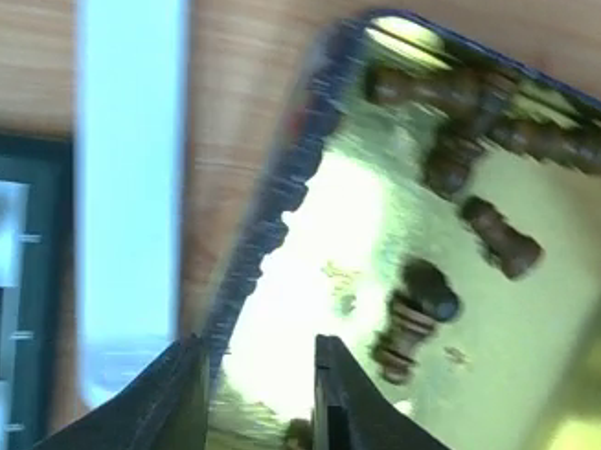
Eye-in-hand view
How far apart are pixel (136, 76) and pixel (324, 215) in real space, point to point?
The distance is about 78 mm.

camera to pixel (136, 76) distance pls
Looks like 230 mm.

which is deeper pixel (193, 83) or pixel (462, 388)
Pixel (462, 388) is the more distant one.

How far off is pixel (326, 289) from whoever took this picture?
273 mm or so.

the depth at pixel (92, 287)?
It's about 240 mm away.

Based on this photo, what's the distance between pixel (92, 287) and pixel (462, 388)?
That's roughly 140 mm.

